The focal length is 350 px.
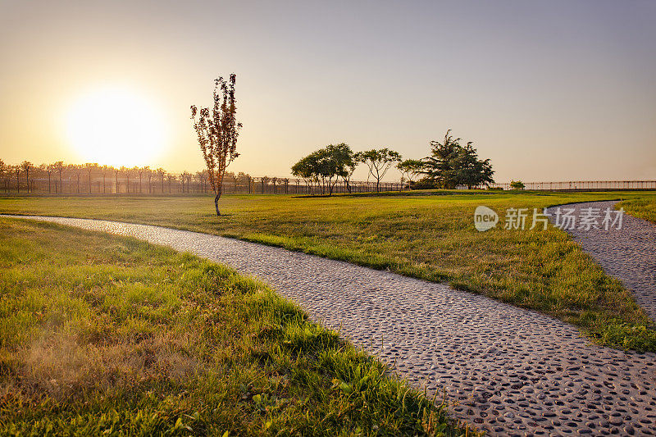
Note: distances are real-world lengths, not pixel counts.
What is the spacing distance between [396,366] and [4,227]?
1338cm

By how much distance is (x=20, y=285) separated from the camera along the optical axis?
5137 mm

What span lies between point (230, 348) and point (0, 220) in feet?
48.6

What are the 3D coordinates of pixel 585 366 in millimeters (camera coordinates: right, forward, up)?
(2408, 3287, -1390)

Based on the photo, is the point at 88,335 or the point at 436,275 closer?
the point at 88,335

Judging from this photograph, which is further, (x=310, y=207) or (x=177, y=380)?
(x=310, y=207)

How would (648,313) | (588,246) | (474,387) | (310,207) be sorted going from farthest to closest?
(310,207)
(588,246)
(648,313)
(474,387)

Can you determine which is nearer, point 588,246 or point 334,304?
point 334,304

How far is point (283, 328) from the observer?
3.94m

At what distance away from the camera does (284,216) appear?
17.8m

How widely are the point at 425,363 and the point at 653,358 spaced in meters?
2.33

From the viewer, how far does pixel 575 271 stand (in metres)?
6.68

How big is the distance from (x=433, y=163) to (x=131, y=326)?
65.5 meters

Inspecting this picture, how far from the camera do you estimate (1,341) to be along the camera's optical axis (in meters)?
3.44

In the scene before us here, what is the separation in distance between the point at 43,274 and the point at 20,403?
13.8 ft

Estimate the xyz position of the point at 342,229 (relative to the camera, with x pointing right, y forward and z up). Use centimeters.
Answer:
(51, 1256, -41)

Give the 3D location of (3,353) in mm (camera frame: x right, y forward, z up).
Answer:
(-2922, 3162, -1219)

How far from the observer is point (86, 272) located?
6066 millimetres

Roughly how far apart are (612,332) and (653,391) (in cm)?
129

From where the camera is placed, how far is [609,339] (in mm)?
3885

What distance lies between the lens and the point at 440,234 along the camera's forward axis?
10.9 metres

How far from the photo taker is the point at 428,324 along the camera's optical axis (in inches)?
169

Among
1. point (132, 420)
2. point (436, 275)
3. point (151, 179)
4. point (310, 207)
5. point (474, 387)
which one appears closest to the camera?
point (132, 420)
